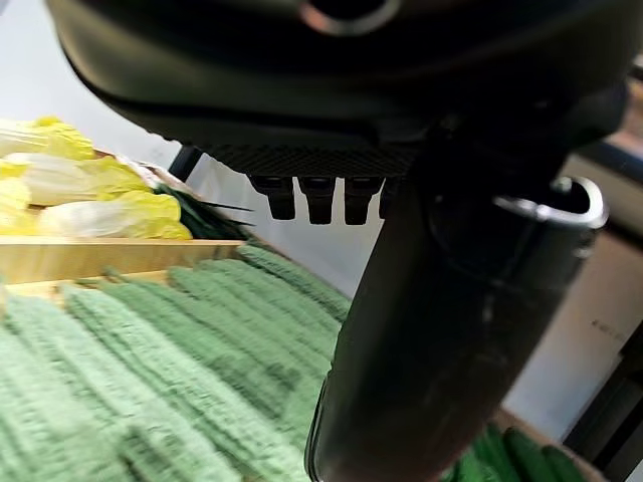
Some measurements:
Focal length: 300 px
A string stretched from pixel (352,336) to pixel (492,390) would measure 3 centimeters.
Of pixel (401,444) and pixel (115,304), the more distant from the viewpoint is pixel (115,304).
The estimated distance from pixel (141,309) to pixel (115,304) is 2 centimeters.
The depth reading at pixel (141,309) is 28 centimeters.
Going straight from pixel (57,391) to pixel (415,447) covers 21 centimeters.
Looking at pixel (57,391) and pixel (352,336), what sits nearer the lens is pixel (352,336).
